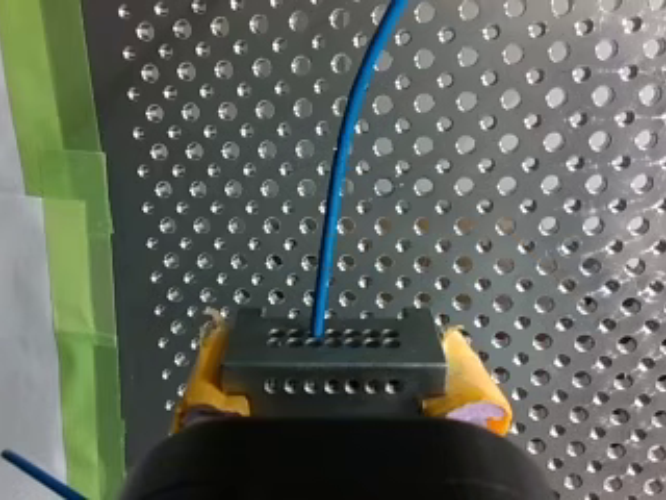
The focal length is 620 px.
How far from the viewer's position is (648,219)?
30.0cm

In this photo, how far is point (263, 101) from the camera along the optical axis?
31.8 centimetres

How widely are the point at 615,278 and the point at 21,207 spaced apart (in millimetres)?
323

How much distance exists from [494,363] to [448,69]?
0.496 feet

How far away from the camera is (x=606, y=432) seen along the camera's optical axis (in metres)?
0.330

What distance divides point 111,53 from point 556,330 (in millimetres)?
269

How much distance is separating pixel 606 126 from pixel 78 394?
1.087 ft

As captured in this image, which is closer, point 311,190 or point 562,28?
point 562,28

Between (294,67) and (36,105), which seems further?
(36,105)

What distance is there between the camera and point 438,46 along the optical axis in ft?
0.976

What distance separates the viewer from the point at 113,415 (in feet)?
1.258

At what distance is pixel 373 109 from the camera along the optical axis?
31.0 centimetres

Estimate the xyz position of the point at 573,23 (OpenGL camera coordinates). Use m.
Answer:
(0.107, 0.101, -0.285)

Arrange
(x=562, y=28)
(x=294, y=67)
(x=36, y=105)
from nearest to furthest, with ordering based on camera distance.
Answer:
(x=562, y=28)
(x=294, y=67)
(x=36, y=105)

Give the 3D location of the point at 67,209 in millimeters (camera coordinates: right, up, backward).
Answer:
(-150, 23, -354)

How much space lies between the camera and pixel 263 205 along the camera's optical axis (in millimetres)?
332

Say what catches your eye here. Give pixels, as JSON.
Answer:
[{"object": "dark grey block connector", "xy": [334, 361]}, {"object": "blue cable", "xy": [338, 209]}]

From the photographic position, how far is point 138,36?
1.056ft
